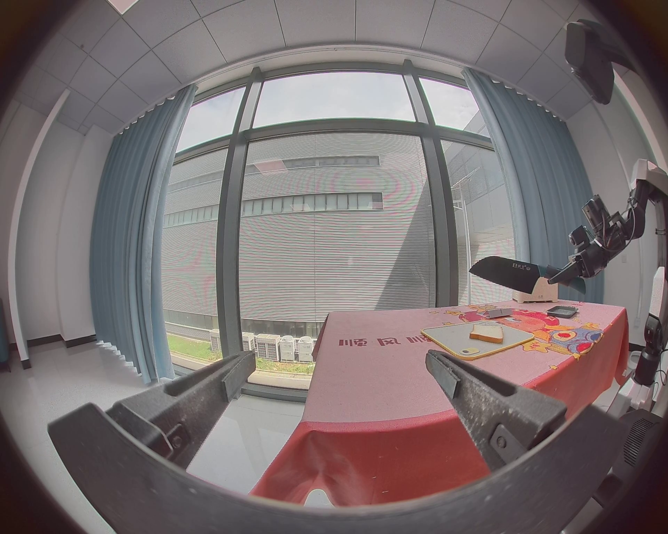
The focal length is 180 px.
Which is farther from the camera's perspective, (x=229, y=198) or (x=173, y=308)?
(x=173, y=308)

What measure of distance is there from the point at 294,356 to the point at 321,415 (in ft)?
3.841

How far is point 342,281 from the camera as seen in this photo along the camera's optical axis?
3.920ft

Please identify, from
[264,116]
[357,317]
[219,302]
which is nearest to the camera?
[357,317]

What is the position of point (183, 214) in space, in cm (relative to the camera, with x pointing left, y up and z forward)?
(125.4, 45.2, 121.7)

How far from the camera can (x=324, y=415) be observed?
0.181 metres

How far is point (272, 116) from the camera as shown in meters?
1.178

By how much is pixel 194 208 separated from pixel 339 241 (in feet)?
3.948

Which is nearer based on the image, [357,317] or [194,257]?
[357,317]

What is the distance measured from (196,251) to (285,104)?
1.409 meters

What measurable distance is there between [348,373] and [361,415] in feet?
0.330

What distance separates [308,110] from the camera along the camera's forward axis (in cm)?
116.8

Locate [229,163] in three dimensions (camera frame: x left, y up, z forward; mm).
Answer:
(719, 718, 1033)

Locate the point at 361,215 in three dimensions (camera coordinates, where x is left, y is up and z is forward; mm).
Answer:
(-181, 356, 1173)

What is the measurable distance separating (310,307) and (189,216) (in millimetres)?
1226

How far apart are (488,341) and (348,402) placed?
0.346 metres

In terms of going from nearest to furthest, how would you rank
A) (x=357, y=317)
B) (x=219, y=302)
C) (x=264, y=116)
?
(x=357, y=317) → (x=219, y=302) → (x=264, y=116)

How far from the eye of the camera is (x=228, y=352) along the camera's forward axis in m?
1.064

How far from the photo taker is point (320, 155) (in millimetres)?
1175

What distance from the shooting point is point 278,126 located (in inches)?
44.54

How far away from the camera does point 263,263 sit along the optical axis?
1211 mm

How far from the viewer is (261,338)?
123.3 centimetres

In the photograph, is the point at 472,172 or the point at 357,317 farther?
the point at 472,172
